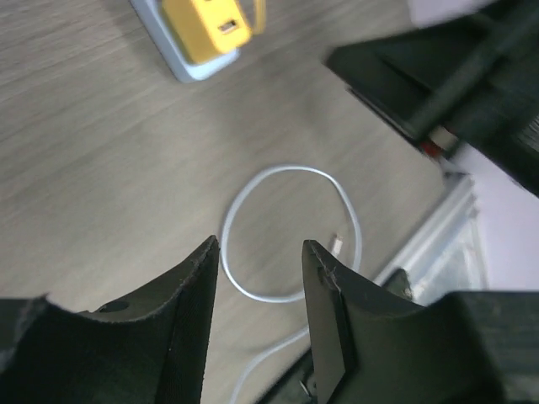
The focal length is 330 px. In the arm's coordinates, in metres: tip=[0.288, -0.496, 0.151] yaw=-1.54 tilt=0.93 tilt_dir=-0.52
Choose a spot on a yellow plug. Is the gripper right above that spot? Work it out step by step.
Yellow plug: at (210, 27)
Spot straight below the gripper: (167, 210)
Gap right in the image: about -0.001 m
Gap up in the image: about 0.108 m
Image right, in the arm's axes = (cos(yaw), sin(yaw)) = (cos(-1.54), sin(-1.54)) = (0.031, -1.000)
Image up, in the arm's axes = (-sin(yaw), cos(yaw)) = (1.000, 0.031)
Move = gap right * image right + gap up * image up = -0.001 * (0.031, -1.000) + 0.108 * (1.000, 0.031) = (0.108, 0.004) m
Goal = tip + move = (0.288, -0.496) + (0.108, 0.004) = (0.396, -0.492) m
Length of the move = sqrt(0.108^2 + 0.004^2) = 0.108 m
Lined up (within 0.02 m)? 0.108 >= 0.02, so no
